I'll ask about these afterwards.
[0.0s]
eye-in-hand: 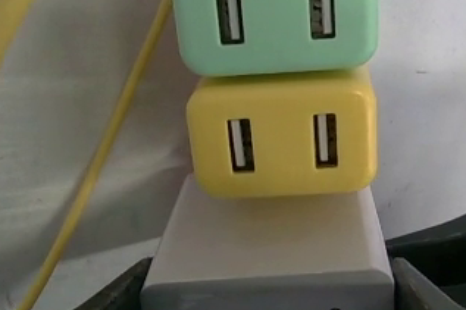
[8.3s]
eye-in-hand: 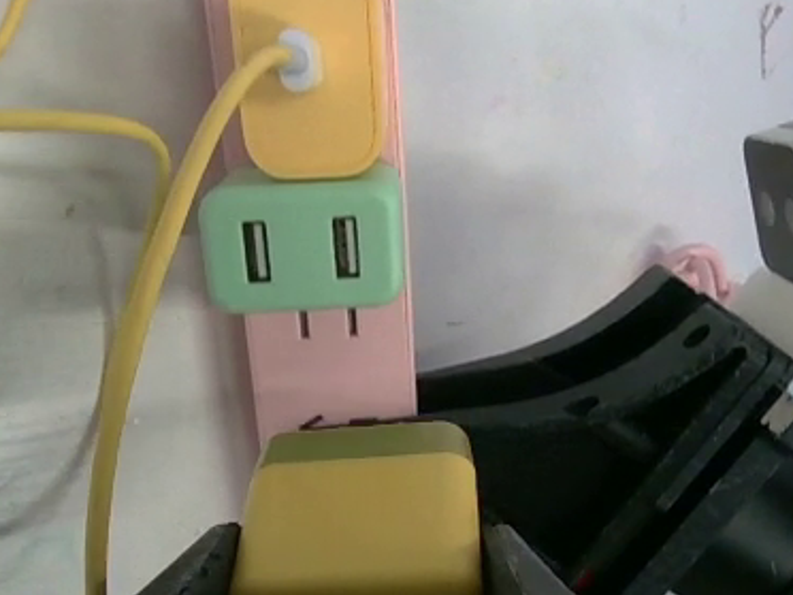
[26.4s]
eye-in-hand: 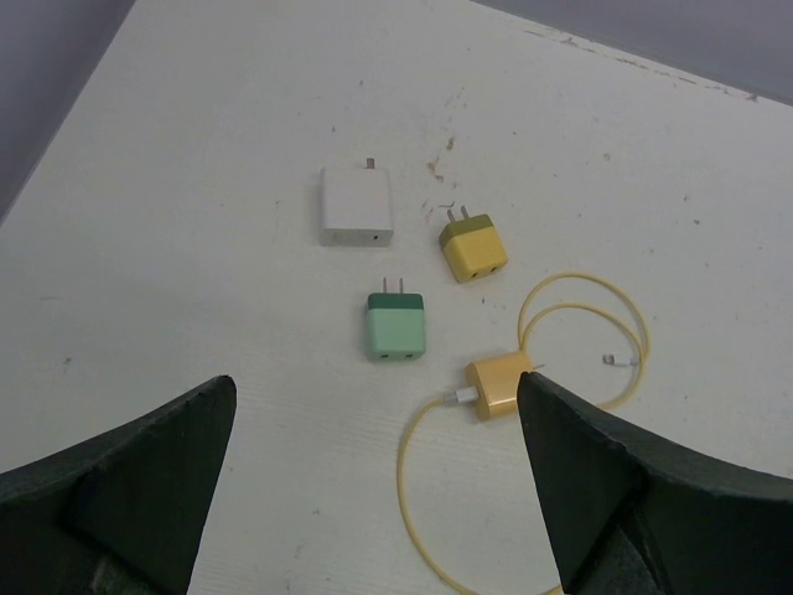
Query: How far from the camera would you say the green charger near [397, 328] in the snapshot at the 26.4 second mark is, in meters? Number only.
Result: 0.341
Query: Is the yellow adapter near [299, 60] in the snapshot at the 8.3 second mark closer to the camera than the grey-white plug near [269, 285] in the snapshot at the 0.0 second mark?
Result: no
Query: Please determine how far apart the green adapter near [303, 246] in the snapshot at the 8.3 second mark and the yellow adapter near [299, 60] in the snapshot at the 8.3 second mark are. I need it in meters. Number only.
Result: 0.036
